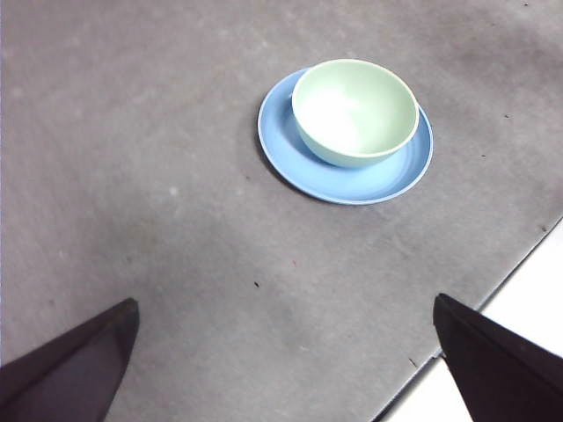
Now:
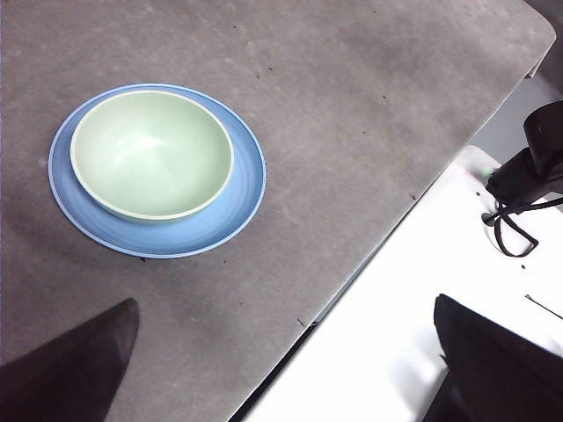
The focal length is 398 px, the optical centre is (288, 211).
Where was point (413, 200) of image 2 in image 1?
[543, 231]
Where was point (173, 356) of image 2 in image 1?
[284, 385]
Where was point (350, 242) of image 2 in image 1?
[468, 277]
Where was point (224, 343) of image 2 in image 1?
[333, 376]
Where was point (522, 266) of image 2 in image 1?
out of view
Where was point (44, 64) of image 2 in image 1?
[174, 102]
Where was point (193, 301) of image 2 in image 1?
[302, 331]
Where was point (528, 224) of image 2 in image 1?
out of view
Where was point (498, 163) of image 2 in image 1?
out of view
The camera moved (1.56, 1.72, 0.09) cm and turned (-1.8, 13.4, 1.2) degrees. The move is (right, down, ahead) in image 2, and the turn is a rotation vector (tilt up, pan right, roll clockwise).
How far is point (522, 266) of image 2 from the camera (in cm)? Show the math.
Same point in image 1: out of view, so can't triangulate
Estimated depth ≈ 49.1 cm
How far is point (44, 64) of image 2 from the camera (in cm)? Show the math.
Same point in image 1: (174, 102)
Lens distortion: small
With the camera's turn undone = (174, 102) rotated by (1.8, -13.4, -1.2) degrees = (59, 80)
Disparity in y = 80 − 64 = 16 px
Pixels from centre = 80 − 211 = -131 px
Depth = (focal length × move down − pixels from centre × move ahead) / disparity = (398 × 1.72 − (-131) × 0.09) / 16 = (684.56 − (-11.79)) / 16 = 696.35 / 16 = 43.5 cm
